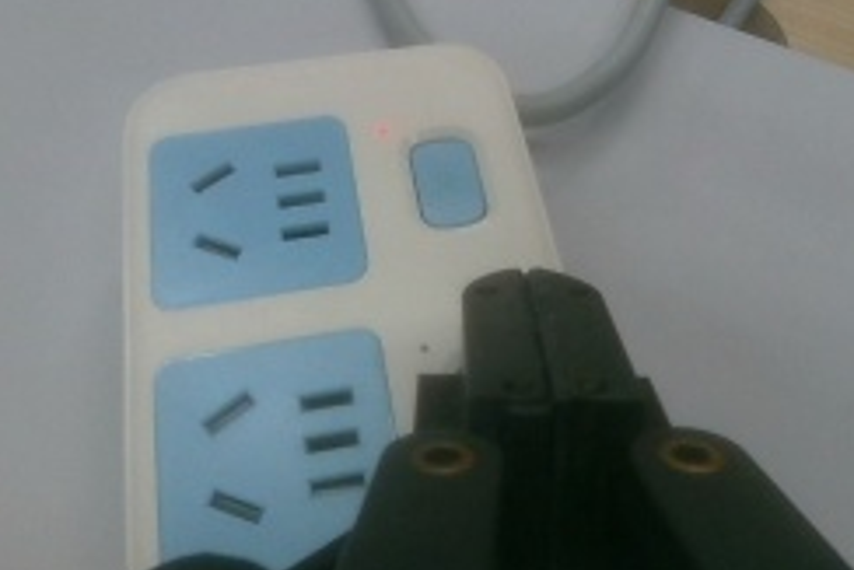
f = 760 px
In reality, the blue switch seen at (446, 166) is 1.1 centimetres wide.
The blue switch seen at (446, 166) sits 13.3 centimetres from the camera.
